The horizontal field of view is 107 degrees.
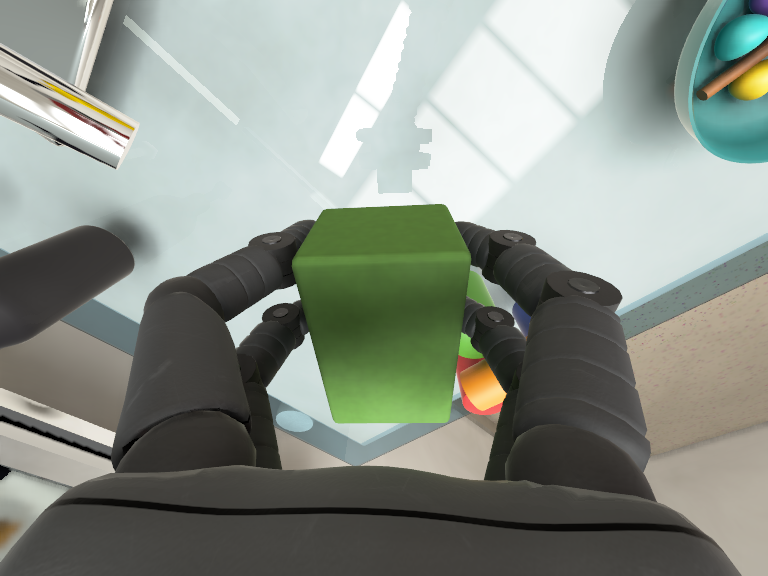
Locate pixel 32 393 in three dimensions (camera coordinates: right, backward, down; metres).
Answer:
(-0.682, -0.551, 0.205)

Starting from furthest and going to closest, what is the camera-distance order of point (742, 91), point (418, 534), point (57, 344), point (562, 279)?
point (57, 344) → point (742, 91) → point (562, 279) → point (418, 534)

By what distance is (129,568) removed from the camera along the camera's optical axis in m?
0.03

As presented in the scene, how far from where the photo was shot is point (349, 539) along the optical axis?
26 mm

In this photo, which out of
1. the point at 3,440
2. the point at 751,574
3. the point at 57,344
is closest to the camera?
the point at 3,440

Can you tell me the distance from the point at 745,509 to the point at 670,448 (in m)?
0.39

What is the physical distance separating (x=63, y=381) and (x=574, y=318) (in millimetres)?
904

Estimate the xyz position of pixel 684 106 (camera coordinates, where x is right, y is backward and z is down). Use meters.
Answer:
(0.222, -0.210, -0.134)

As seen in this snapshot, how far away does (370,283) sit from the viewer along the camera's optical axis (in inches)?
3.53

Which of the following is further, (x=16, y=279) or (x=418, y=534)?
(x=16, y=279)

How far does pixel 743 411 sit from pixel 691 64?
2706mm

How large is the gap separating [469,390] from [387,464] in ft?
3.22

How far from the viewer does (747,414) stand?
1.77 metres

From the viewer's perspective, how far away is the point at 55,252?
279 millimetres

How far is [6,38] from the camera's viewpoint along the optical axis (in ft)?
0.74

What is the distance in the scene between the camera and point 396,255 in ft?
0.28

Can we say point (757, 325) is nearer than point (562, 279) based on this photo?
No

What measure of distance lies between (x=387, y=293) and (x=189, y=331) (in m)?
0.05

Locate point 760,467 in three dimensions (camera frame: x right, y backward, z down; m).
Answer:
(2.271, -1.712, 1.083)

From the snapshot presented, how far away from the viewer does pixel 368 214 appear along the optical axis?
11.6 centimetres

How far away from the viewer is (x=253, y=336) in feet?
0.37

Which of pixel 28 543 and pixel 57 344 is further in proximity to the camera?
pixel 57 344

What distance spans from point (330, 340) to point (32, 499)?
2.089ft
